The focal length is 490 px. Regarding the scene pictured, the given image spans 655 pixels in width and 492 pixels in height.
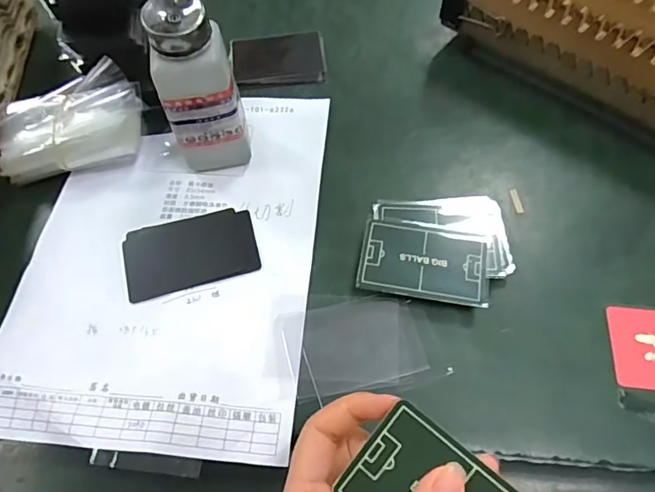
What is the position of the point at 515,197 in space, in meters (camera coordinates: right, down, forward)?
(0.145, -0.038, 0.376)

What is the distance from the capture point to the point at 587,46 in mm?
371

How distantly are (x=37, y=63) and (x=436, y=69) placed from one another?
0.383 m

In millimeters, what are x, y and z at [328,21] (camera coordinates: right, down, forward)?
(1, -223, 483)

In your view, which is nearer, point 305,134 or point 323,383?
point 323,383

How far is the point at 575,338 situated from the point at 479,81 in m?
0.238

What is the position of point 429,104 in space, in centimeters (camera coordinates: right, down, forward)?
(8.8, -12.2, 42.1)

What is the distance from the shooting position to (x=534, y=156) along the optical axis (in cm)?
39.2

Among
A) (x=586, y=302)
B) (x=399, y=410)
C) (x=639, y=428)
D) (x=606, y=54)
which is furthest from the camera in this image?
(x=606, y=54)

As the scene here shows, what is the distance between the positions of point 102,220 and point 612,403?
380mm

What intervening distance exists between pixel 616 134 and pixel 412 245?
0.684ft

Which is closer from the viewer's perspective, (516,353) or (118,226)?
(516,353)

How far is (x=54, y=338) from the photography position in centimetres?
33.1

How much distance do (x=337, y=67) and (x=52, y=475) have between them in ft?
1.273

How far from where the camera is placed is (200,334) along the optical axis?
333mm

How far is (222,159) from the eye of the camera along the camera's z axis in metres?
0.388

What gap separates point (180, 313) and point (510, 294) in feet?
0.757

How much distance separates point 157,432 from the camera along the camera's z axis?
0.298 m

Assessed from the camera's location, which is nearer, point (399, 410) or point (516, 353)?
point (399, 410)

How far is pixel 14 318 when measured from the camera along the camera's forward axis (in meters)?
0.339

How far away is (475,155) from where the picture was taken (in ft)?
1.292

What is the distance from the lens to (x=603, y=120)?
407 millimetres

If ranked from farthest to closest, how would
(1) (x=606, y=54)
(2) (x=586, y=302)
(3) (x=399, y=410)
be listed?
1. (1) (x=606, y=54)
2. (2) (x=586, y=302)
3. (3) (x=399, y=410)
